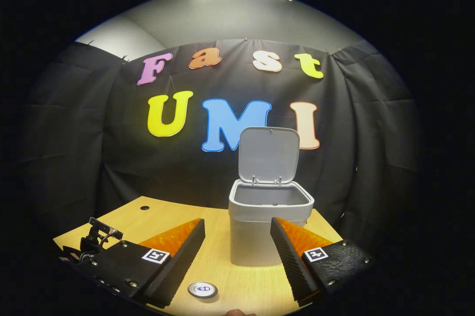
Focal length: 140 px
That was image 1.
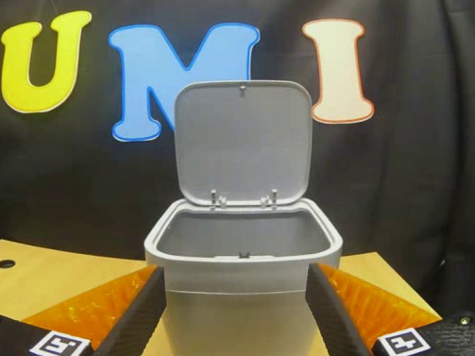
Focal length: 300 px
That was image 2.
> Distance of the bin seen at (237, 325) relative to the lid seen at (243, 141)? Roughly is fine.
About 275 millimeters apart.
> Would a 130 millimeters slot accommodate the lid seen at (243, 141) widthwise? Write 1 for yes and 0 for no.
0
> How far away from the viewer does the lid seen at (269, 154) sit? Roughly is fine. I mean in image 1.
Looks like 435 millimeters.
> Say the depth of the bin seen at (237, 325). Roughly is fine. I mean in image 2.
I'd say 257 millimeters.
